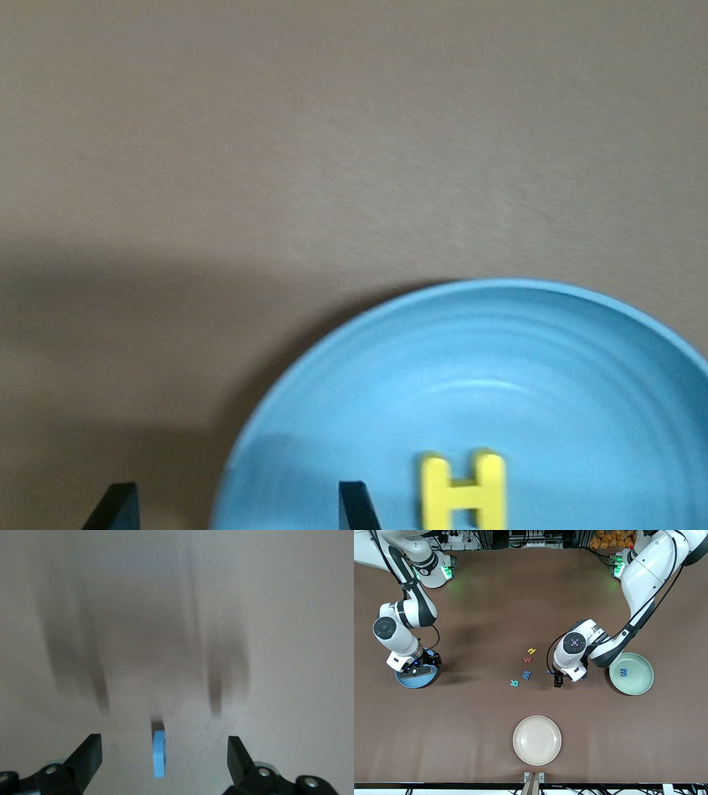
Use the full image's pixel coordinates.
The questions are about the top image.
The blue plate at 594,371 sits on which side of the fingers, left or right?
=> Relative to the gripper, the blue plate at 594,371 is on the right.
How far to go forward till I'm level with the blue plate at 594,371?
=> The along-axis distance from the fingertips to the blue plate at 594,371 works out to 1.6 in.
